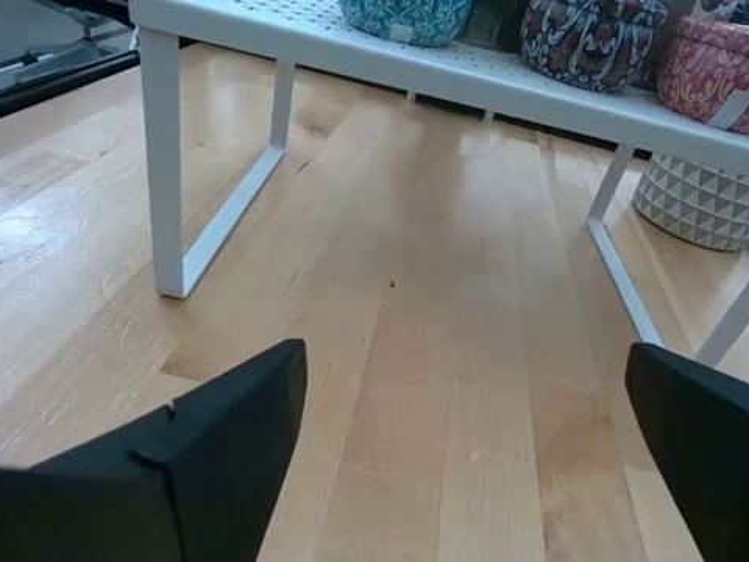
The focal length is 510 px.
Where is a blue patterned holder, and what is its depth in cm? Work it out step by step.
Position in the image: (401, 28)
Opposite edges: (348, 23), (464, 23)
Size in pixels = 464 - 348 = 116 px
Actual size ≈ 5.0 cm
Distance = focal length * actual size / size in pixels = 510 * 5.0 / 116 = 22.0 cm
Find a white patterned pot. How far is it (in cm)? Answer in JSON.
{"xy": [713, 205], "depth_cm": 48.0}
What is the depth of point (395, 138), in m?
0.54
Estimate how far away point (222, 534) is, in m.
0.07
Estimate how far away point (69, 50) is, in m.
2.61
